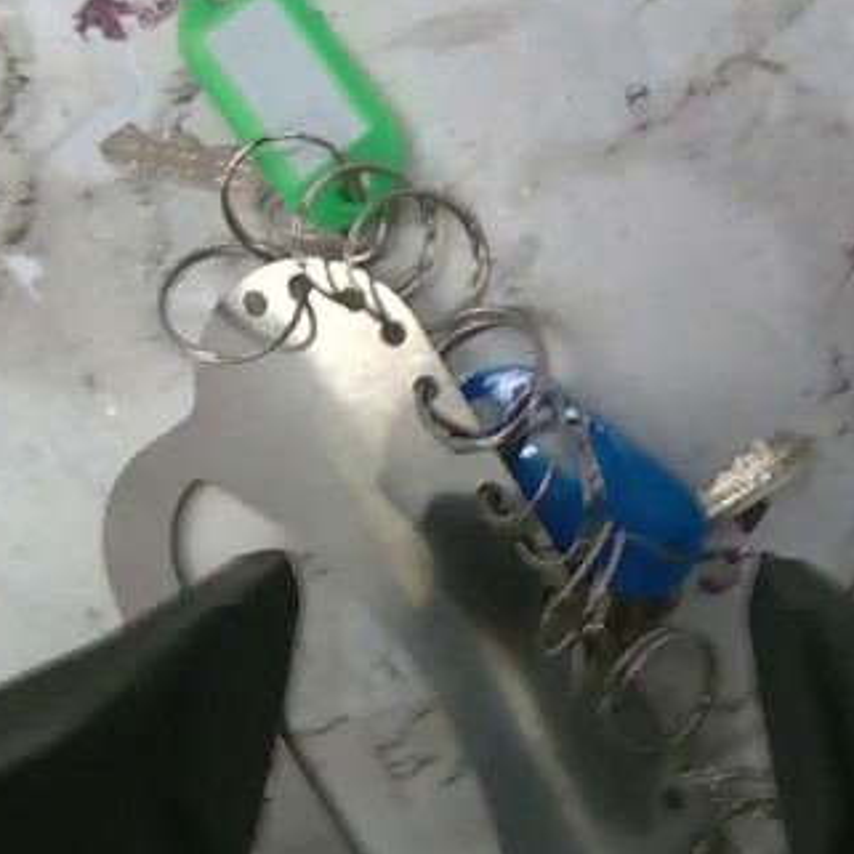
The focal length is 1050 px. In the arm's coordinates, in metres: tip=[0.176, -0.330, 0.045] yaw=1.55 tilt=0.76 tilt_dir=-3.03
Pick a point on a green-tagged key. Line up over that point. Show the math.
Green-tagged key: at (262, 51)
Spot straight below the gripper: (549, 541)
Offset right in the picture ≈ -0.048 m
Offset up in the picture ≈ 0.081 m
Picture right, in the arm's axes = (cos(yaw), sin(yaw)) = (cos(1.55), sin(1.55)) = (0.021, 1.000)
Picture up, in the arm's axes = (-sin(yaw), cos(yaw)) = (-1.000, 0.021)
Move = offset right · picture right + offset up · picture up = -0.048 · (0.021, 1.000) + 0.081 · (-1.000, 0.021) = (-0.082, -0.046) m
Target = tip + move = (0.176, -0.330) + (-0.082, -0.046) = (0.094, -0.376) m
Length of the move = √((-0.082)² + (-0.046)²) = 0.094 m
Lined up before moving (within 0.02 m)? 0.094 ≥ 0.02, so no
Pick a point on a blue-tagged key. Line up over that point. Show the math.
Blue-tagged key: at (653, 509)
Spot straight below the gripper: (549, 541)
Offset right in the picture ≈ 0.017 m
Offset up in the picture ≈ 0.006 m
Picture right, in the arm's axes = (cos(yaw), sin(yaw)) = (cos(1.55), sin(1.55)) = (0.021, 1.000)
Picture up, in the arm's axes = (-sin(yaw), cos(yaw)) = (-1.000, 0.021)
Move = offset right · picture right + offset up · picture up = 0.017 · (0.021, 1.000) + 0.006 · (-1.000, 0.021) = (-0.006, 0.017) m
Target = tip + move = (0.176, -0.330) + (-0.006, 0.017) = (0.170, -0.313) m
Length of the move = √((-0.006)² + 0.017²) = 0.018 m
Lined up before moving (within 0.02 m)? 0.018 < 0.02, so yes
